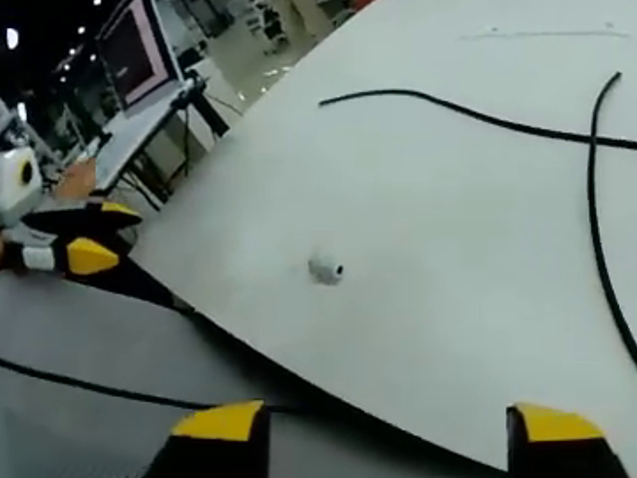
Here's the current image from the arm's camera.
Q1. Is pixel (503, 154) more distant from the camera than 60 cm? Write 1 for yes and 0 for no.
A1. 0

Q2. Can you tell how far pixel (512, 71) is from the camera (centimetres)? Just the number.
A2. 40.1

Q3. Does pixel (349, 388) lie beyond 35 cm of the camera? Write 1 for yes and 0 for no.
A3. 0

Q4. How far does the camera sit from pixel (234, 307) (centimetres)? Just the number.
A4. 38.9

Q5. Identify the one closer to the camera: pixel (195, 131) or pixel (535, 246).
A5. pixel (535, 246)

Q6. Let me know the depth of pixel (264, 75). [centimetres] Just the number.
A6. 377.2

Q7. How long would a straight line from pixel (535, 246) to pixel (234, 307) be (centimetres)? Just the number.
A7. 29.7

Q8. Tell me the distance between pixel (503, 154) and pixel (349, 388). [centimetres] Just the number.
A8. 25.5

